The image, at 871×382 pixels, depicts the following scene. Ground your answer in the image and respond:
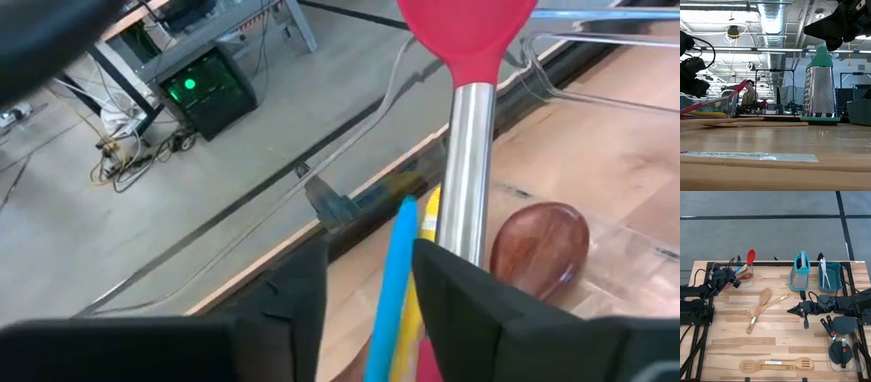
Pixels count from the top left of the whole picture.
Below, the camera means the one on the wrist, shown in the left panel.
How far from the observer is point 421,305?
0.318ft

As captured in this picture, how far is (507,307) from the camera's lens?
2.46 inches

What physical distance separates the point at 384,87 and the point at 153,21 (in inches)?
73.69

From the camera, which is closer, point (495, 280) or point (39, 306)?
point (495, 280)

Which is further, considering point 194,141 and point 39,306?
point 194,141

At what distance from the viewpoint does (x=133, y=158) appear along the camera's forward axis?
2.92 metres

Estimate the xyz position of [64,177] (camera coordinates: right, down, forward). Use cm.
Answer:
(-271.2, -16.3, 332.0)

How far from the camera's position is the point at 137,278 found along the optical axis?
1.83 metres

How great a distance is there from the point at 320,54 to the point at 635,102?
110.17 inches

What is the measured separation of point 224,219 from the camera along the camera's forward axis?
1.85 metres

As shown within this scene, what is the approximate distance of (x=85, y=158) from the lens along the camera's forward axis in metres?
3.44

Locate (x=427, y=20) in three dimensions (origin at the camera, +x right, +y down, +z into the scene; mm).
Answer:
(40, -81, 159)

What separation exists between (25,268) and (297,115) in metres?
2.23

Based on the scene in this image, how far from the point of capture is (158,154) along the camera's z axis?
274.5 centimetres

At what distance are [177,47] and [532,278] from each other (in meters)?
2.84

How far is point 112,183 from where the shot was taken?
110.77 inches

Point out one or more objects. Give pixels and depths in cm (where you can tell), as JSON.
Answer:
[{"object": "wooden spoon bowl", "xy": [539, 244], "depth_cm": 17.3}, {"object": "red spoon", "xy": [466, 74], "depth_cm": 14.8}, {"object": "blue spoon", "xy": [394, 286]}]

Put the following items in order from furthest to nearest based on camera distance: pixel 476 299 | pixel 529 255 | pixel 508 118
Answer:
pixel 508 118
pixel 529 255
pixel 476 299
